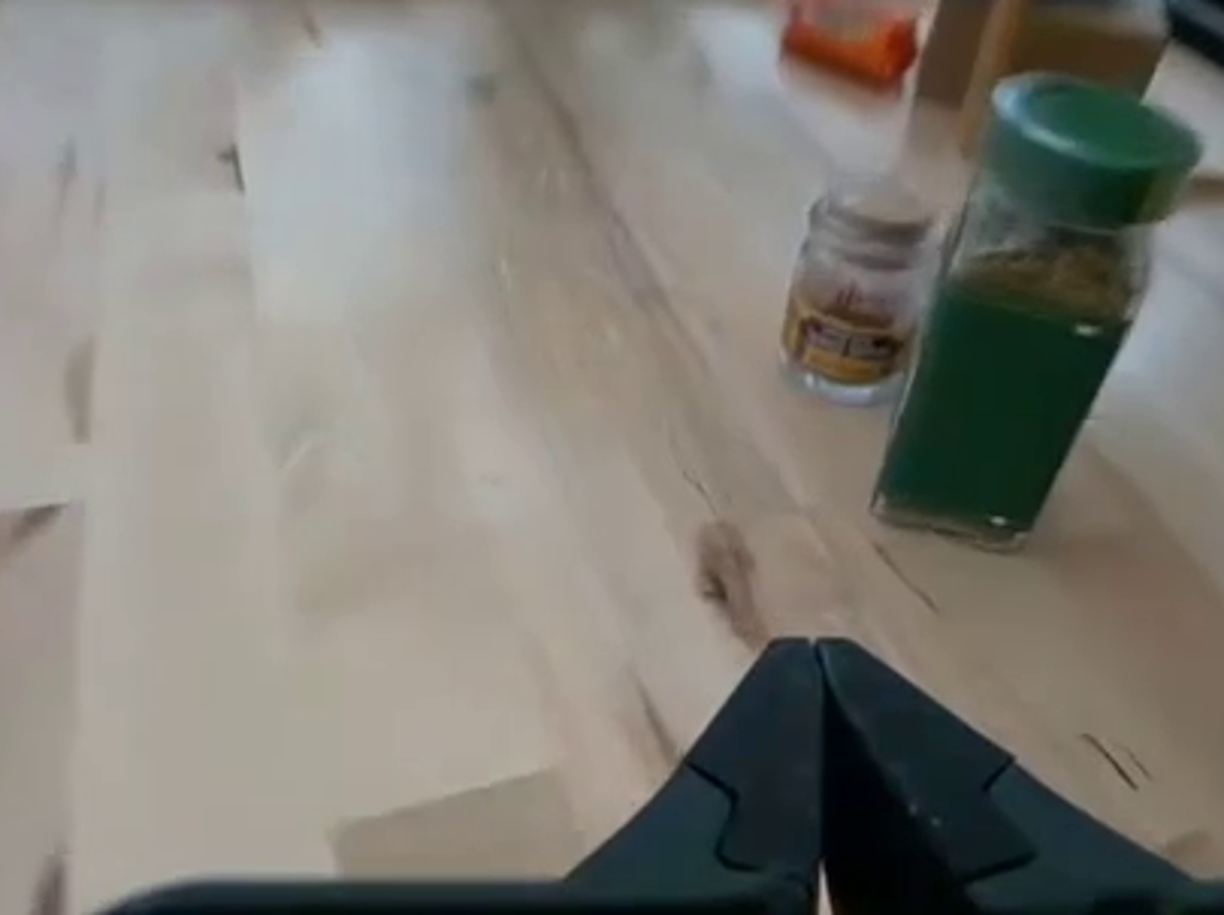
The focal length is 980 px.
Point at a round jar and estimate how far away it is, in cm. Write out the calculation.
Location: (862, 273)
Endpoints: (833, 397), (884, 179)
Span in pixels = sqrt((884 - 833)^2 + (397 - 179)^2) = 224 px
Real span ≈ 6.3 cm
Distance from the camera = focal length * real span / span in pixels = 980 * 6.3 / 224 = 27.6 cm
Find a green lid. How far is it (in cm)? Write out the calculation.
Location: (1089, 155)
Endpoints: (989, 130), (1182, 180)
Span in pixels = sqrt((1182 - 989)^2 + (180 - 130)^2) = 199 px
Real span ≈ 3.9 cm
Distance from the camera = focal length * real span / span in pixels = 980 * 3.9 / 199 = 19.2 cm
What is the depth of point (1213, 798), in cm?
21.5
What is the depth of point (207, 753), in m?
0.191
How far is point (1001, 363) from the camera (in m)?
0.221
